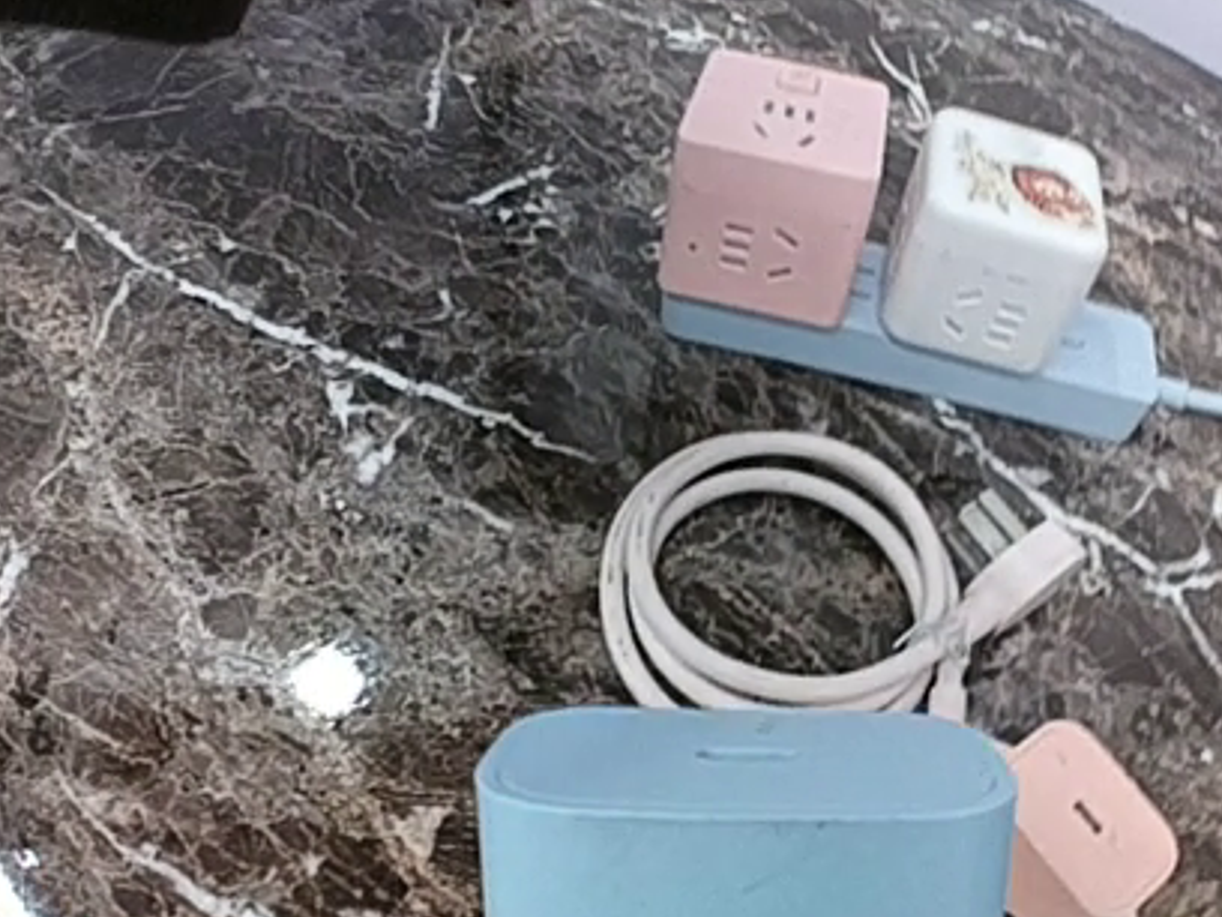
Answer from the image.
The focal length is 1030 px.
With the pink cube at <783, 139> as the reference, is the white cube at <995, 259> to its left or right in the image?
Right
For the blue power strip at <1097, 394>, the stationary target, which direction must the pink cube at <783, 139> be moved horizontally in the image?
Right
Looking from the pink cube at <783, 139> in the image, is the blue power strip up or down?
Down
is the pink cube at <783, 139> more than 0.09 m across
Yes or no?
No
